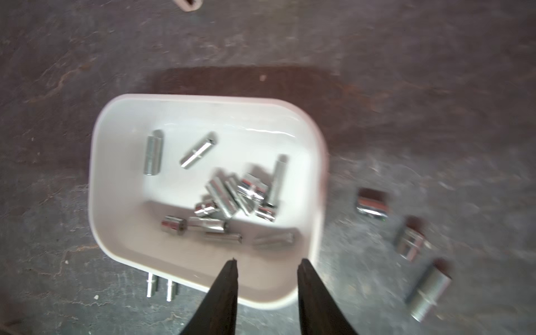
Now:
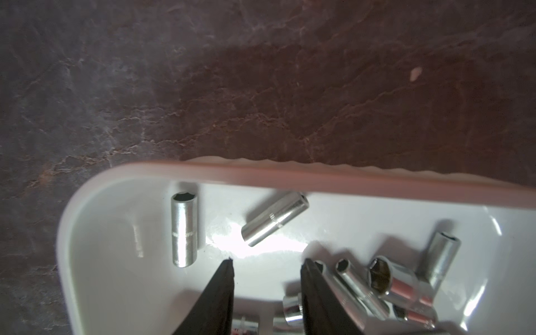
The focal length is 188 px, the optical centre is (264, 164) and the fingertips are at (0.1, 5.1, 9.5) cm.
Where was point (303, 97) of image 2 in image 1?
[215, 89]
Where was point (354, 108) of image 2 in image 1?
[237, 94]
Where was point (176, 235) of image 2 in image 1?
[147, 155]
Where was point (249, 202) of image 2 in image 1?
[186, 147]
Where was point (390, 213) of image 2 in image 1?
[254, 150]
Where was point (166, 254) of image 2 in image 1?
[142, 169]
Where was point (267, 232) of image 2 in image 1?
[192, 160]
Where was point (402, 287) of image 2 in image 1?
[259, 190]
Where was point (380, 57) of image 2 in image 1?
[247, 70]
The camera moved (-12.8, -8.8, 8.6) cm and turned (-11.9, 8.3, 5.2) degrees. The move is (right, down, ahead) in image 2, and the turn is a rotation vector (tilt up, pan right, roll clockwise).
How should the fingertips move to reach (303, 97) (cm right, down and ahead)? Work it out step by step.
In image 1: (215, 89)
Lens distortion: small
Corrected for the turn = (215, 89) rotated by (11.9, -8.3, -5.2) degrees = (167, 40)
Disparity in x = 167 - 303 = -136 px
Pixels from centre = 167 - 264 = -97 px
Depth = (focal length * move right - pixels from centre * move ahead) / disparity = (188 * (-12.8) - (-97) * 8.6) / (-136) = (-2406.4 - (-834.2)) / (-136) = -1572.2 / (-136) = 11.6 cm
Right of the camera ≈ 2.4 cm
Down from the camera ≈ -3.8 cm
From the fingertips = (right, down, depth) - fingertips = (2.4, -3.8, 11.6) - (0.1, 5.1, 9.5) = (2.3, -8.9, 2.1) cm
Between the fingers? no
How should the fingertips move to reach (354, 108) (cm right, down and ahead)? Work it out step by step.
In image 1: (237, 94)
Lens distortion: small
Corrected for the turn = (237, 94) rotated by (11.9, -8.3, -5.2) degrees = (194, 46)
Disparity in x = 194 - 354 = -160 px
Pixels from centre = 194 - 264 = -70 px
Depth = (focal length * move right - pixels from centre * move ahead) / disparity = (188 * (-12.8) - (-70) * 8.6) / (-160) = (-2406.4 - (-602)) / (-160) = -1804.4 / (-160) = 11.3 cm
Right of the camera ≈ 5.4 cm
Down from the camera ≈ -3.1 cm
From the fingertips = (right, down, depth) - fingertips = (5.4, -3.1, 11.3) - (0.1, 5.1, 9.5) = (5.3, -8.2, 1.8) cm
Between the fingers? no
